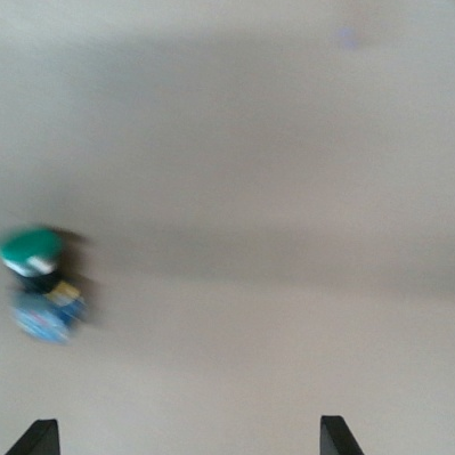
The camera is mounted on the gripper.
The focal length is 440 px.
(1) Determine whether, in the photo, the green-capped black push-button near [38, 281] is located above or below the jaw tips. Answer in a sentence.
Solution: In the photo, the green-capped black push-button near [38, 281] is above the jaw tips.
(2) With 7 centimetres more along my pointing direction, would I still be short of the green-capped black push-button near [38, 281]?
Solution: Yes
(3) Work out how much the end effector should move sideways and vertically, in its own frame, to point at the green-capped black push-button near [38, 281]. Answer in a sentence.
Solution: To center the green-capped black push-button near [38, 281] on the tool axis, the gripper moves 11.2 centimetres to the left and 3.7 centimetres up.
